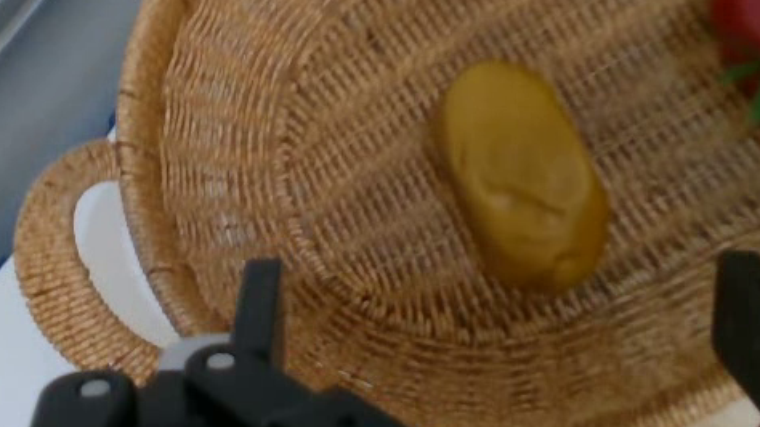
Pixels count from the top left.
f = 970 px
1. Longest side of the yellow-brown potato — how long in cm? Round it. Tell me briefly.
The maximum extent of the yellow-brown potato is roughly 9 centimetres.
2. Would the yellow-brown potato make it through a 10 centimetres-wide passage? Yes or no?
Yes
